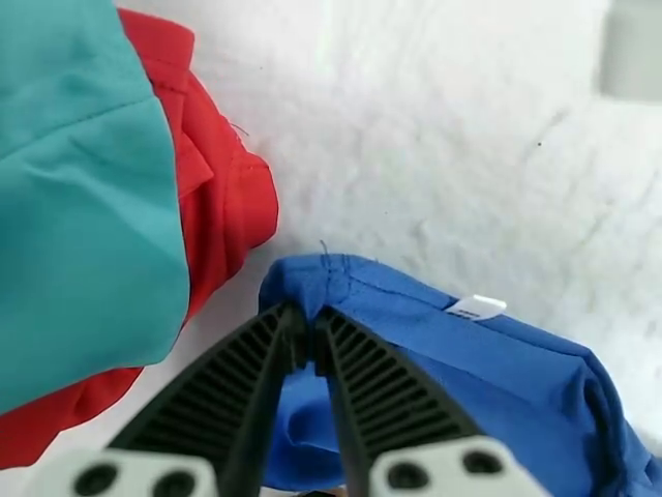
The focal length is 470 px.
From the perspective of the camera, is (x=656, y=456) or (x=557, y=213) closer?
(x=557, y=213)

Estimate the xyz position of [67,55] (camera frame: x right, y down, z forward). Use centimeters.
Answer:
(-6.4, -4.7, 11.4)

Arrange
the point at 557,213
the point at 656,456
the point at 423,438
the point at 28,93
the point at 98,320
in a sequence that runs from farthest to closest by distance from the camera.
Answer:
the point at 656,456 > the point at 557,213 > the point at 98,320 > the point at 28,93 > the point at 423,438

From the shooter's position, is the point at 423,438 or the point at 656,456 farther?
the point at 656,456

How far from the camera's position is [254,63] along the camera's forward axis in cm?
17.0

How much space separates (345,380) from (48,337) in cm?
9.1

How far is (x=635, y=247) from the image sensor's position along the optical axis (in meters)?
0.205

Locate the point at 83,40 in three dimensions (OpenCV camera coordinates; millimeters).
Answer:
(-61, -51, 116)

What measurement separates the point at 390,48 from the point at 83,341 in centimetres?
14.1

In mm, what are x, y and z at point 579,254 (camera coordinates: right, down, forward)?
(109, 2, 206)

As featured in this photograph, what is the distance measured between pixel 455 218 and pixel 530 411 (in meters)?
0.096

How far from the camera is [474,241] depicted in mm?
203

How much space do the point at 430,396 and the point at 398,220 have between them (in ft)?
0.373

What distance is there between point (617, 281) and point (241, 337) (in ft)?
0.589

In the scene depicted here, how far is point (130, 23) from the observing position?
0.416ft

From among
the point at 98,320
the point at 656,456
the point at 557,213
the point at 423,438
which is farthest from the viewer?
the point at 656,456

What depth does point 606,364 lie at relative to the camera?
0.235 metres

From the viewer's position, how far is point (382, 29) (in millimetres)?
165

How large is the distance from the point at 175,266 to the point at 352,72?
9.4cm

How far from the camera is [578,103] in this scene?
0.176 meters

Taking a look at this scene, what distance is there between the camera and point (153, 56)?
5.13 inches

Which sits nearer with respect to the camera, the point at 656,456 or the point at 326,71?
the point at 326,71

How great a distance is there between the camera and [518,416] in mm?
213
